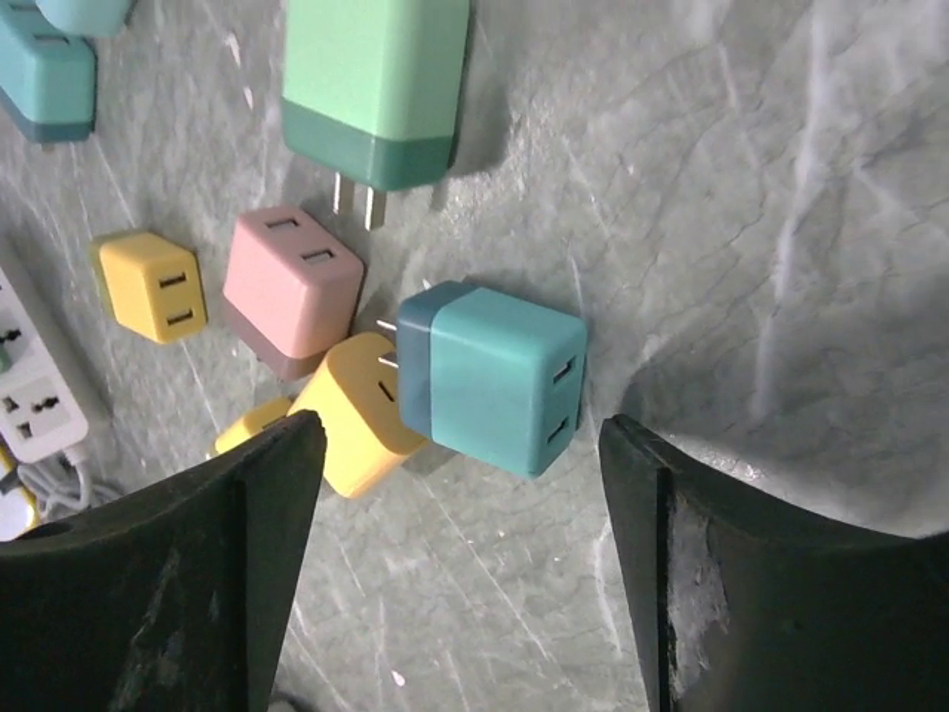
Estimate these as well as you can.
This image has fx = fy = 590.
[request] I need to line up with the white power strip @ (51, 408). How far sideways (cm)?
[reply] left: 28.5 cm
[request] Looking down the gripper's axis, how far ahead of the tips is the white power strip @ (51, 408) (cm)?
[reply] 13.1 cm
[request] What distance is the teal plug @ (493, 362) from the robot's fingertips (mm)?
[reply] 19 mm
